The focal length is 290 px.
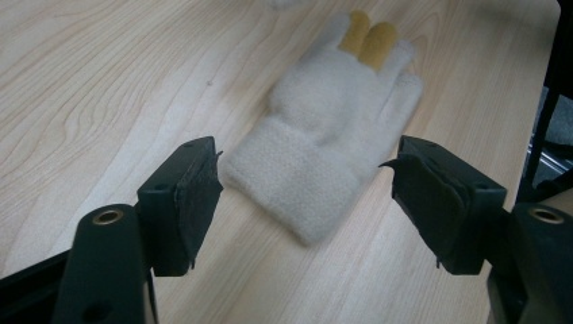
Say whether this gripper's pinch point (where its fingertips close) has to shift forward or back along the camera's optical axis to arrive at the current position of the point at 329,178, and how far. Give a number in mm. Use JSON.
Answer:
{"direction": "forward", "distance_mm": 69}

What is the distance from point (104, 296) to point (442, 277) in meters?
0.194

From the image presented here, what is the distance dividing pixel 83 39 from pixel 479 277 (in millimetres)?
315

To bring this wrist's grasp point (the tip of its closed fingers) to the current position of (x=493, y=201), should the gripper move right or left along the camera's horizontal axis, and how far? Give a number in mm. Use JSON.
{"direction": "right", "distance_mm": 40}

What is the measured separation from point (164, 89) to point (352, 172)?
13.9 centimetres

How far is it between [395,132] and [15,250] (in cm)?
24.0

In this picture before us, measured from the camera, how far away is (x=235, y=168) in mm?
171

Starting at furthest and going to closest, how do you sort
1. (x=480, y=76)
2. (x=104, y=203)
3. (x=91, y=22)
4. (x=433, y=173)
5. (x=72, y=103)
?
(x=480, y=76) → (x=91, y=22) → (x=72, y=103) → (x=104, y=203) → (x=433, y=173)

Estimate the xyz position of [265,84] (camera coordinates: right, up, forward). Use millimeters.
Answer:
(-16, 58, 218)

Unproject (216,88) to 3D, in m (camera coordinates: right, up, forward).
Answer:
(-0.050, 0.053, 0.210)

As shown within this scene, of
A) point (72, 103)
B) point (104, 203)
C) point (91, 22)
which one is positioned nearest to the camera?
point (104, 203)

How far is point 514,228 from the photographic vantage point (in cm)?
6.5

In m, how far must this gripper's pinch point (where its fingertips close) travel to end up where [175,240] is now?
0.056

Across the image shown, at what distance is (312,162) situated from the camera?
7.11 inches

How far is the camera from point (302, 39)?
0.243m

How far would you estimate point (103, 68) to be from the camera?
201mm

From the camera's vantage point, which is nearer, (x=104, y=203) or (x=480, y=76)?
(x=104, y=203)

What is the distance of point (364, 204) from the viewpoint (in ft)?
0.639

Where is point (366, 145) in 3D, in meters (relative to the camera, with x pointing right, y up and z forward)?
(0.056, 0.012, 0.205)

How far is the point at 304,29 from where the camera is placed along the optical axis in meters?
0.248

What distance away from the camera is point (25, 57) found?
0.635 ft

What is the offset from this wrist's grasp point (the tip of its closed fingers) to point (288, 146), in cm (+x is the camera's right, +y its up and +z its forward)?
(-0.9, 1.2, 6.7)

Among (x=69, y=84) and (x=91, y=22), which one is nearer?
(x=69, y=84)

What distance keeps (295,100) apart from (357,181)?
65mm

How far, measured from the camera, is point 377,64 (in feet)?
0.748

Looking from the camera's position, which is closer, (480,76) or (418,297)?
(418,297)

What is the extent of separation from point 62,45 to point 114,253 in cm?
21.1
